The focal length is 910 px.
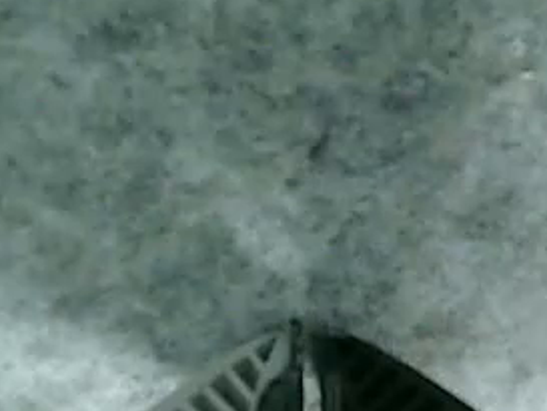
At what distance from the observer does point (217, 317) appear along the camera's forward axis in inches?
4.10

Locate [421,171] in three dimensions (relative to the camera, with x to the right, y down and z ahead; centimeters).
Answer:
(1.6, -0.4, 9.7)

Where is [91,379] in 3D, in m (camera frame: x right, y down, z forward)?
(-0.020, 0.020, 0.106)

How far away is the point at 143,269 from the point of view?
100 millimetres

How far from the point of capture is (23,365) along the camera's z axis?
0.343 feet

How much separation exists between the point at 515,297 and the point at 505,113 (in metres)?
0.025

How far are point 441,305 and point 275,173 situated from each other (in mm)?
27

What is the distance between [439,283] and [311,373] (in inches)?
0.75

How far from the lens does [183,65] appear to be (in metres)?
0.089

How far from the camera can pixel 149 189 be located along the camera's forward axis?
0.314 ft

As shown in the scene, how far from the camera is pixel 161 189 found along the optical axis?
3.77 inches

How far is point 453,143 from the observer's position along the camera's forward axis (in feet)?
0.314

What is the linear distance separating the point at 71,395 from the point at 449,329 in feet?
0.146

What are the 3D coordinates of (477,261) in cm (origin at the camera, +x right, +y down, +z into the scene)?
(2.4, 0.7, 10.4)

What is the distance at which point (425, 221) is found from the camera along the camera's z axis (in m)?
0.100

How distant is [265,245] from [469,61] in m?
0.030

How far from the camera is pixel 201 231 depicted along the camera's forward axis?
0.323ft

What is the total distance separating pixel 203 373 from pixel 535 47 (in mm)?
50
